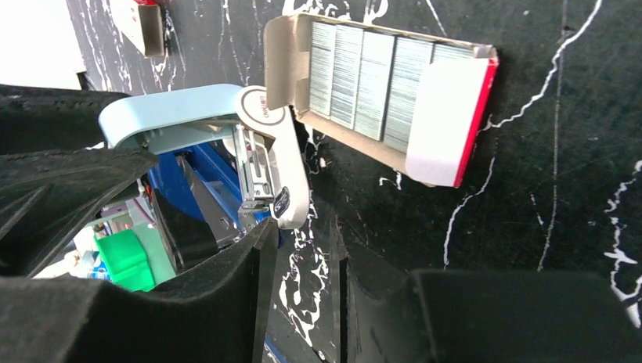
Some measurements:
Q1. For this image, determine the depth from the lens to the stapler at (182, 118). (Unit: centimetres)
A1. 13.4

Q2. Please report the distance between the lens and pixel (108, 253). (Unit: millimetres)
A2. 727

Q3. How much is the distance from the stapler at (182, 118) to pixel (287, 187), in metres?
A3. 0.050

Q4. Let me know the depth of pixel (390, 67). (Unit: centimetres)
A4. 10.6

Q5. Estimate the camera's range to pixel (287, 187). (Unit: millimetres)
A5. 145

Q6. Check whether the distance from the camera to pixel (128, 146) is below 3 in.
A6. no

